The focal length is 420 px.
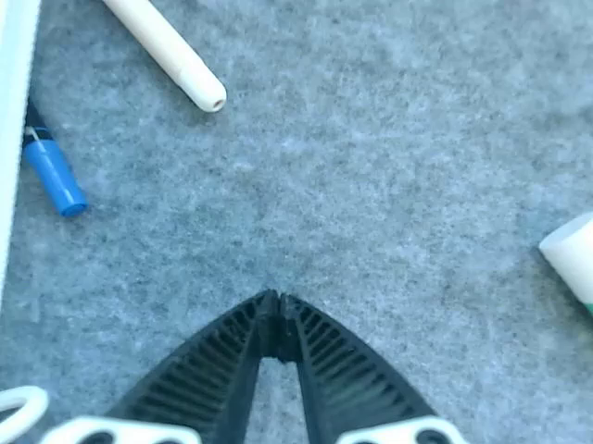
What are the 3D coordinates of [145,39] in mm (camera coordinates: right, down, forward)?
(-55, -62, 142)

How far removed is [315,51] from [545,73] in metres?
0.08

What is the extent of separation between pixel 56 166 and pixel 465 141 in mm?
136

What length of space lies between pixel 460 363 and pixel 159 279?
100mm

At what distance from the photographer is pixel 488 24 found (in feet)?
0.50

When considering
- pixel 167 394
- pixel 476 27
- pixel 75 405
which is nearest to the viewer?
pixel 167 394

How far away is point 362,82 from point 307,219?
53 millimetres

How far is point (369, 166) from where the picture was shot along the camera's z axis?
5.66 inches

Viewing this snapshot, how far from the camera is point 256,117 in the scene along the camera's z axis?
0.479 ft

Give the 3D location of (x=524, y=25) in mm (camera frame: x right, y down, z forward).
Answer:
(80, -72, 153)

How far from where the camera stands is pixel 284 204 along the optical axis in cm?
14.1

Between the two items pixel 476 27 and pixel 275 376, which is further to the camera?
pixel 476 27

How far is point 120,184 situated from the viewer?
142mm

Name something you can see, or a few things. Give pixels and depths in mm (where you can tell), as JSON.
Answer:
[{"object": "white cord", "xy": [35, 401]}, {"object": "pouch", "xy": [15, 92]}, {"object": "blue pen", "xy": [52, 167], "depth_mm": 133}, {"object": "cream pen", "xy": [168, 51], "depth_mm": 140}, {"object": "glue stick", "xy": [573, 255], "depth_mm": 127}]

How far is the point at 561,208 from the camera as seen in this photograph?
14.2 cm

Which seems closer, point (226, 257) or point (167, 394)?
point (167, 394)

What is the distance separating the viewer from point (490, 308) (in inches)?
5.37

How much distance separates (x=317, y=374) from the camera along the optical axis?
93 mm
